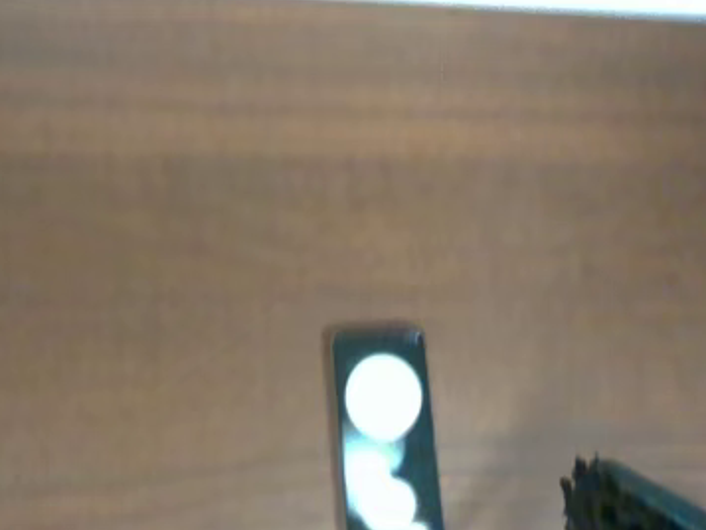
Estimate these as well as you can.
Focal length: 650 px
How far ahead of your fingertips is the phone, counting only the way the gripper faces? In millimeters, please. about 280 mm
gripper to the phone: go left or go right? right
